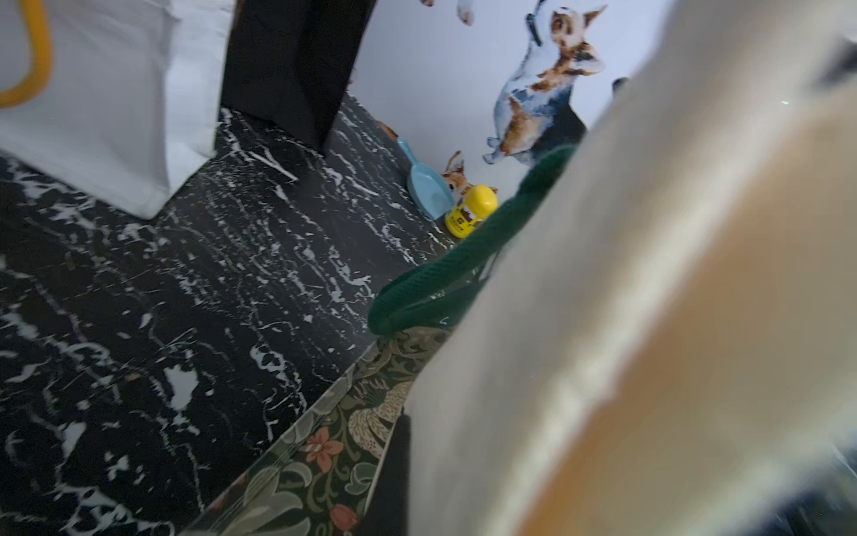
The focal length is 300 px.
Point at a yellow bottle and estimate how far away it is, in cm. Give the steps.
Position in the image: (477, 203)
Opposite edges: (450, 231), (491, 190)
Apparent span = sqrt((491 - 450)^2 + (231 - 190)^2) = 58 px
Physical span: about 12.6 cm
Distance = focal length * physical span / apparent span = 300 * 12.6 / 58 = 65.2 cm
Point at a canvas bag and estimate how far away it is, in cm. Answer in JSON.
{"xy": [117, 125], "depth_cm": 29.8}
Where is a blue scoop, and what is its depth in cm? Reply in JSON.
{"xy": [426, 185], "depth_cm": 72.9}
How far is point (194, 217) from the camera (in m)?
0.383
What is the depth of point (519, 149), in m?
0.698
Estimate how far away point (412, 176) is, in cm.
69.1
